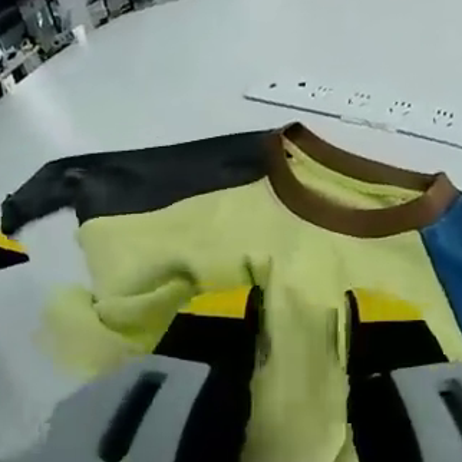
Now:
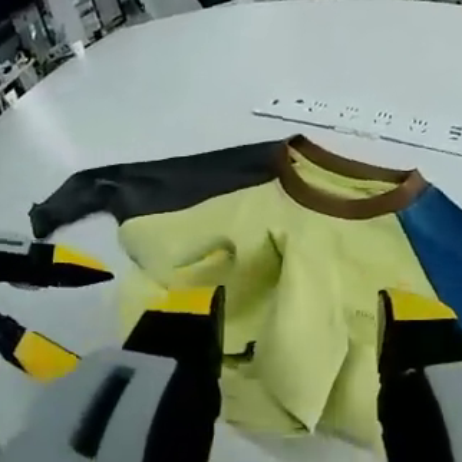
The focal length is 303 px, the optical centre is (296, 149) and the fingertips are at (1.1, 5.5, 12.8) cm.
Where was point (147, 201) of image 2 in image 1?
[114, 199]
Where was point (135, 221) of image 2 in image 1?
[97, 223]
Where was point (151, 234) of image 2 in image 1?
[111, 240]
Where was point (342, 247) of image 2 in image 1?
[345, 273]
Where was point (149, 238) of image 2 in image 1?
[109, 245]
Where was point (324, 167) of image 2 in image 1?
[328, 165]
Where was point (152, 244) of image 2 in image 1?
[111, 253]
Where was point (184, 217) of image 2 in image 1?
[151, 221]
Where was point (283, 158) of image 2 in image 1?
[276, 151]
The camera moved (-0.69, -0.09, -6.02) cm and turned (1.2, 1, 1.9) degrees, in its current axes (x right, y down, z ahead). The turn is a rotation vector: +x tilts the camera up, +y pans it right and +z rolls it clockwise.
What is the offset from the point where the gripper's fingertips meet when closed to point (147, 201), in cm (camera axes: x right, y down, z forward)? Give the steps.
Match in image 1: (114, 199)
Lens distortion: too large to triangulate
Estimated depth ≈ 28.7 cm
Right of the camera ≈ -15.7 cm
Down from the camera ≈ 5.5 cm
Offset = (right, down, depth) - fingertips = (-15.7, 5.5, 28.7) - (1.1, 5.5, 12.8) = (-16.8, 0.0, 15.9) cm
Would closing now pinch that exact spot? no
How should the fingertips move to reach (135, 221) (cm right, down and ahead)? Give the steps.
Match in image 1: (97, 223)
Lens distortion: too large to triangulate
Estimated depth ≈ 25.6 cm
Right of the camera ≈ -15.5 cm
Down from the camera ≈ 7.0 cm
Offset = (right, down, depth) - fingertips = (-15.5, 7.0, 25.6) - (1.1, 5.5, 12.8) = (-16.6, 1.5, 12.8) cm
Would closing now pinch that exact spot? no
